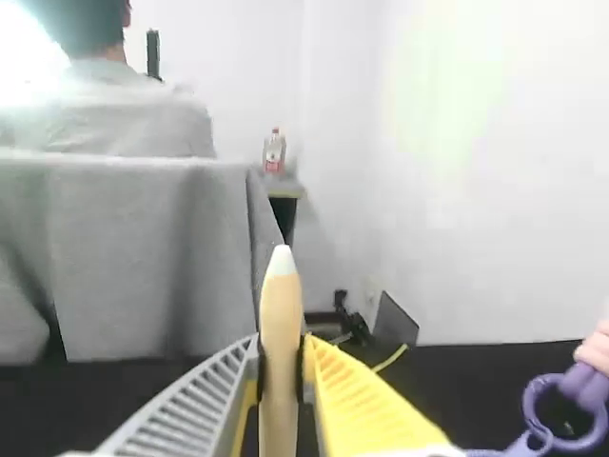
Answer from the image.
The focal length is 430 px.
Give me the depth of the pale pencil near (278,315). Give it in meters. 0.125
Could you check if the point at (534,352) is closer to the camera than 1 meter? yes
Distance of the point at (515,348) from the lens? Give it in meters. 0.570
